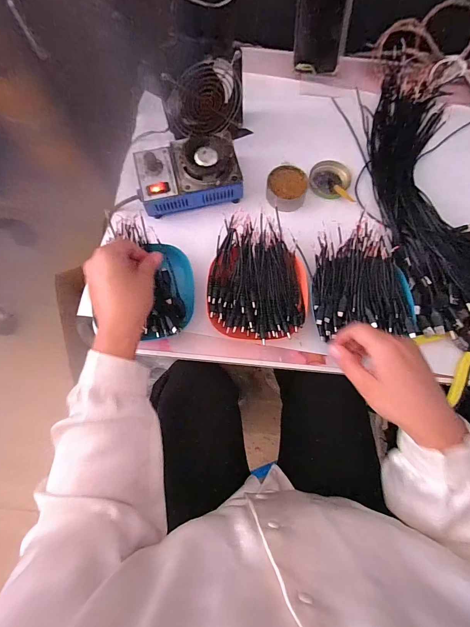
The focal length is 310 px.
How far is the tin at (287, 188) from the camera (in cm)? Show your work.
Edge pixels: (287, 164), (287, 212)
Real span ≈ 7.5 cm
Apparent span = 212 - 164 = 48 px
Distance = focal length * real span / apparent span = 310 * 7.5 / 48 = 48.4 cm
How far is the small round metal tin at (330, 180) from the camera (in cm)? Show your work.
Edge pixels: (308, 180), (351, 180)
Real span ≈ 7.1 cm
Apparent span = 351 - 308 = 43 px
Distance = focal length * real span / apparent span = 310 * 7.1 / 43 = 51.2 cm
